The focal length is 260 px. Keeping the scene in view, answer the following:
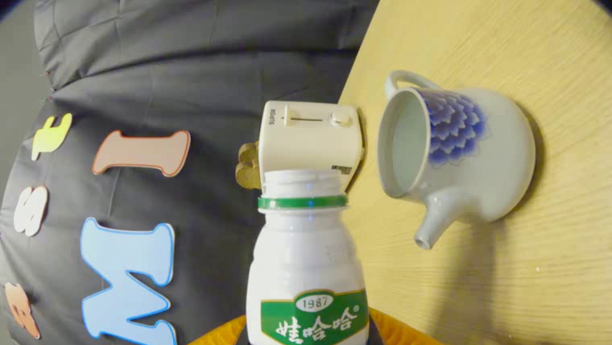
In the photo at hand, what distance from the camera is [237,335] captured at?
0.312ft

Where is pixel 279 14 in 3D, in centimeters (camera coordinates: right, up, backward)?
(-6.3, 45.0, -52.4)

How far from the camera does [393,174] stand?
16.4 cm

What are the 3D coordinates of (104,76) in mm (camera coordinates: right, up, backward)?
(-775, 465, -710)

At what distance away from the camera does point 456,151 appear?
10.8 centimetres

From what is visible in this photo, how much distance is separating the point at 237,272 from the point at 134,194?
350 millimetres

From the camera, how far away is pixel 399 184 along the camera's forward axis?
0.512 feet

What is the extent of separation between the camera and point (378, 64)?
406 mm

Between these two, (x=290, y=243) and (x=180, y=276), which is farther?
(x=180, y=276)

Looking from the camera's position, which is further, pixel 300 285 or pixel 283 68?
pixel 283 68

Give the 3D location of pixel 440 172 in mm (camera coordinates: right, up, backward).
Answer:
(64, 1, -110)

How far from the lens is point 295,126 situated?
38.5 cm

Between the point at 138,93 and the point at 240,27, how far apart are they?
0.445 meters

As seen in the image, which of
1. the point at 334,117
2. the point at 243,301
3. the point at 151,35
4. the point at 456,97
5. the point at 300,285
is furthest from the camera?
the point at 151,35

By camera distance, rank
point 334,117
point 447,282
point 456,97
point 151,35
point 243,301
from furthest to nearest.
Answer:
point 151,35 > point 243,301 > point 334,117 > point 447,282 > point 456,97

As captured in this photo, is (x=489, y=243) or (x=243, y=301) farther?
(x=243, y=301)

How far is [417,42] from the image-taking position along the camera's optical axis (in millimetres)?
254

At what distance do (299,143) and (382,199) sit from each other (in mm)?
151

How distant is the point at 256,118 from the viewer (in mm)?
705

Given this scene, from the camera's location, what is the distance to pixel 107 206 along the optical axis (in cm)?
52.8

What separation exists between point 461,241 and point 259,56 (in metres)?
0.722

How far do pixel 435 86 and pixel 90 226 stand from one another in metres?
0.781
